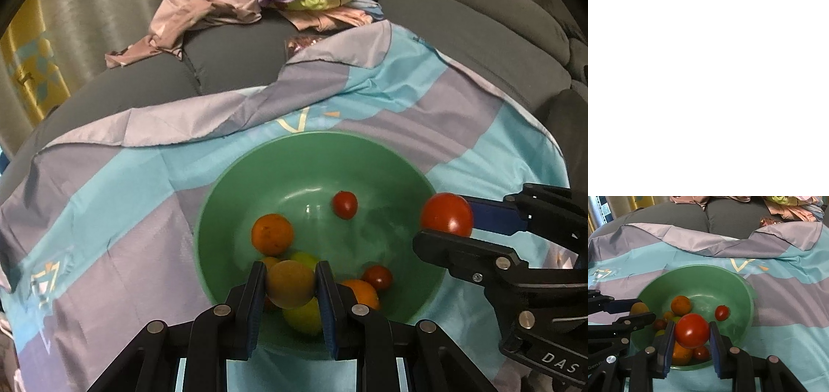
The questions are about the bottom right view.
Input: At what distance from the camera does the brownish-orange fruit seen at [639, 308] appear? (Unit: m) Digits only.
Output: 0.151
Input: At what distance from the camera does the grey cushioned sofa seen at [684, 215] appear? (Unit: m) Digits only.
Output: 0.478
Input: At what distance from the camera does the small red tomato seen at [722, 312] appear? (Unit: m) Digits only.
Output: 0.246
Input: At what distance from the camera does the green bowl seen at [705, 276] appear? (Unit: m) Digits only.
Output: 0.271
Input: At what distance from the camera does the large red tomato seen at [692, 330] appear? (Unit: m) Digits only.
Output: 0.100
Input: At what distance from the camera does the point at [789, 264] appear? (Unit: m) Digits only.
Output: 0.382
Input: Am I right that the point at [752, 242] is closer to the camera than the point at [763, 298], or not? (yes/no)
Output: no
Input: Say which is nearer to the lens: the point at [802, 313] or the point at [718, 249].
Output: point at [802, 313]
